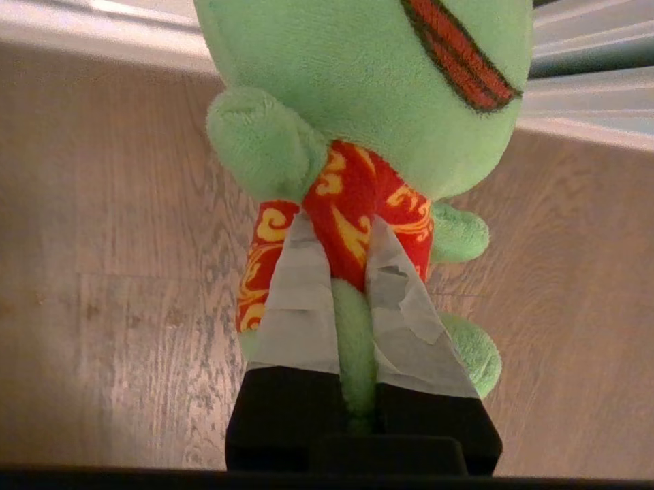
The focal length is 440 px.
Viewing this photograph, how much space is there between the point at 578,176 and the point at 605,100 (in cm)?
31.3

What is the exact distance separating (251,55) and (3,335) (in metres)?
0.51

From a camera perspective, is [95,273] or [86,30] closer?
[86,30]

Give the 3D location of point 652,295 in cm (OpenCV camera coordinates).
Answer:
(53.0, 8.2, 74.3)

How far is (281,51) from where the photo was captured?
0.12 metres

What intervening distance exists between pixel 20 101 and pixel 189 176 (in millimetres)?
179

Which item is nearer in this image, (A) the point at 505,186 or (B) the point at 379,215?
(B) the point at 379,215

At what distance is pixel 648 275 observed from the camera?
2.393ft

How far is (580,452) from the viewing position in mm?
805

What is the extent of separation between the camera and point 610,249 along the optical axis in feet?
2.28

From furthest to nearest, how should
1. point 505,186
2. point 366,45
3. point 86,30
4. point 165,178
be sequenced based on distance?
1. point 505,186
2. point 165,178
3. point 86,30
4. point 366,45

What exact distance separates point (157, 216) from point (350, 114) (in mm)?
406

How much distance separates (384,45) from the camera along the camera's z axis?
0.407ft

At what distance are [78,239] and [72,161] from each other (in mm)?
86

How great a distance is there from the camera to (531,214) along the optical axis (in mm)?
637

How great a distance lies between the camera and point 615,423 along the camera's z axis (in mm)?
807

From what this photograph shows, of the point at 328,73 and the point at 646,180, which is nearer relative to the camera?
the point at 328,73

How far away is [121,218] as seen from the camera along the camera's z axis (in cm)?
47.4

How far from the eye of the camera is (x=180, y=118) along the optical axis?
0.47 meters

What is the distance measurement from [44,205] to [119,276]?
10.9cm

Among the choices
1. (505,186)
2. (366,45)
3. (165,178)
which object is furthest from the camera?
(505,186)

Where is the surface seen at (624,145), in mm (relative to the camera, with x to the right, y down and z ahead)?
(423, -141, 648)

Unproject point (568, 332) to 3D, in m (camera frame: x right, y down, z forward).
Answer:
(0.383, 0.139, 0.717)
